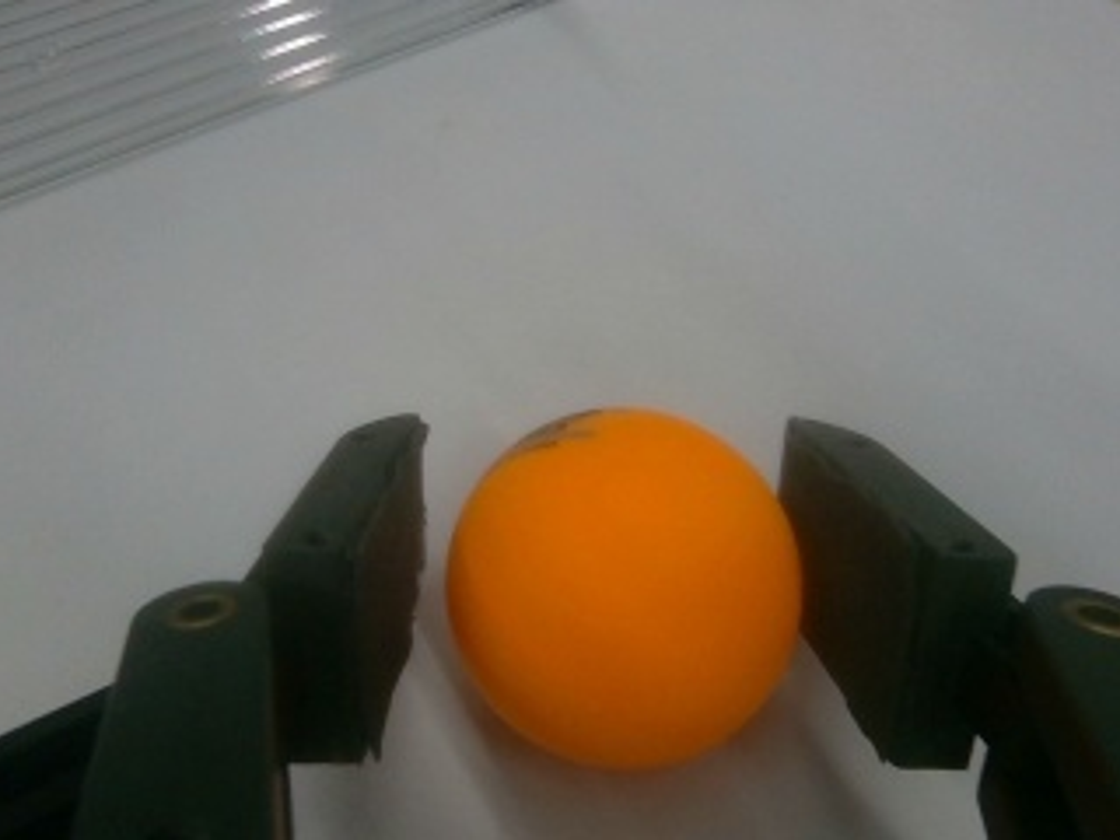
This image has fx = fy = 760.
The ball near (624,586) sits 6.9 cm from the camera.
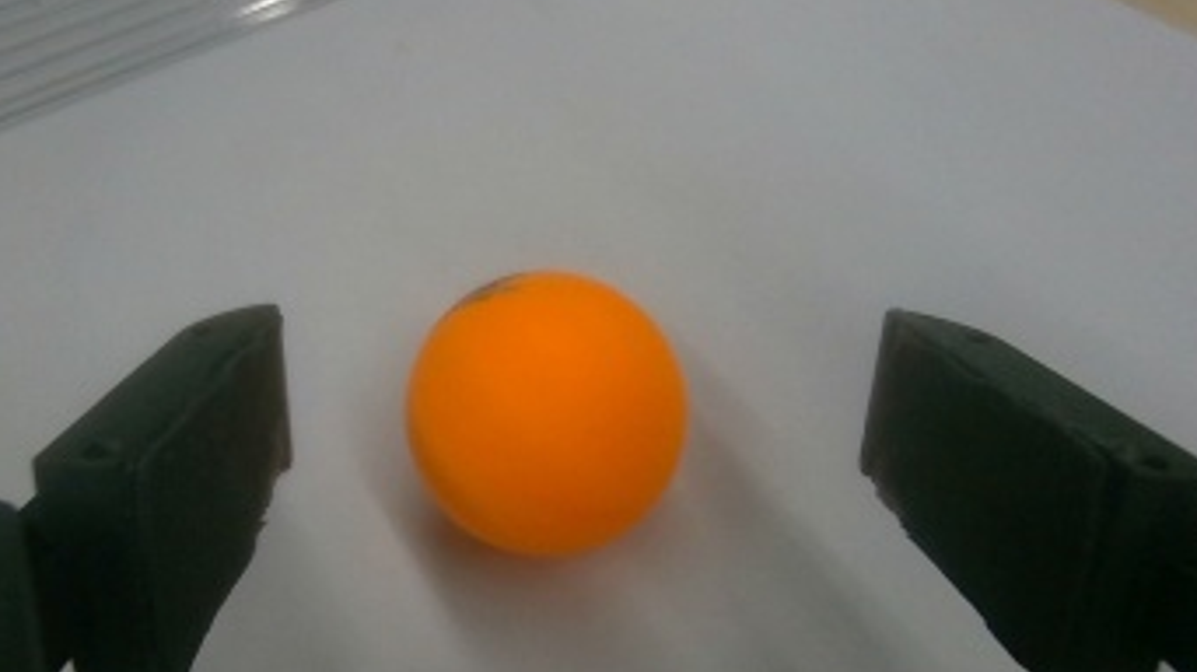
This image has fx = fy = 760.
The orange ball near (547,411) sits 9.8 cm from the camera.
